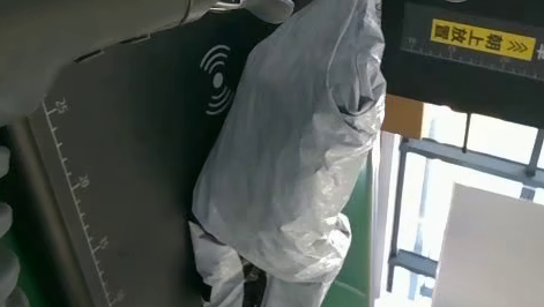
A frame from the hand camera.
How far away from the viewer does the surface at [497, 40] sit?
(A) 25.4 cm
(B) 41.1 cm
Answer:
(B) 41.1 cm
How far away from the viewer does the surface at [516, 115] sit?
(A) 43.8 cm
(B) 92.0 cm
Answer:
(A) 43.8 cm
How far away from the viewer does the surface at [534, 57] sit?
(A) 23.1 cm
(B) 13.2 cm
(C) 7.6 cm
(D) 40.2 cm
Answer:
(D) 40.2 cm
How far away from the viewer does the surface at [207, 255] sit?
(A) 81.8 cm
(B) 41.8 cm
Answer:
(B) 41.8 cm
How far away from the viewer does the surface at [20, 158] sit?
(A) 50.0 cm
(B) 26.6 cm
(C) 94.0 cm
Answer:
(B) 26.6 cm
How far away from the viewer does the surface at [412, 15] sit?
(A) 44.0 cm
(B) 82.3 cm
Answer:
(A) 44.0 cm
